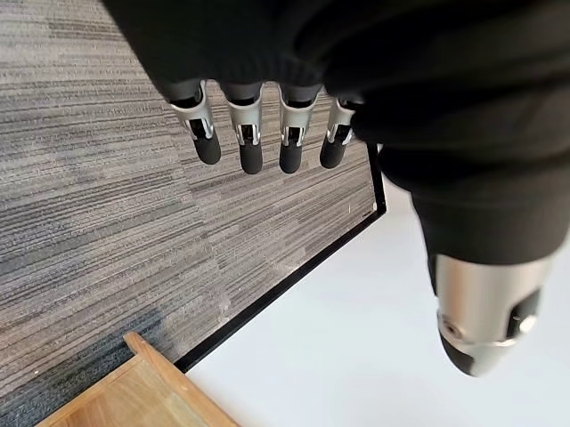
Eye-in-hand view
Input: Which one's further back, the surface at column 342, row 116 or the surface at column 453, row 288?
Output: the surface at column 342, row 116
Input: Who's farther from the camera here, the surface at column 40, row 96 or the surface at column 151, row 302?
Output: the surface at column 151, row 302
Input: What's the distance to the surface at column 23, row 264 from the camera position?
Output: 18.9 inches
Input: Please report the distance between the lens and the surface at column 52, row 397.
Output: 20.1 inches
